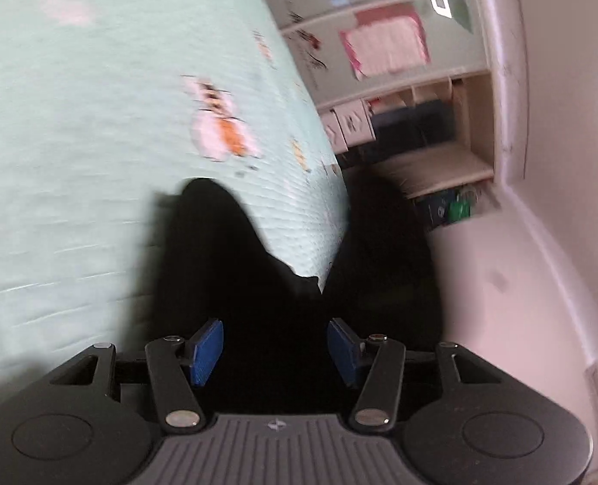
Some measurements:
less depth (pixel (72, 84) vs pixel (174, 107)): pixel (72, 84)
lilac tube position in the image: Not in the image
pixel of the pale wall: (519, 299)
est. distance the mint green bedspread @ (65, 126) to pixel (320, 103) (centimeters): 263.5
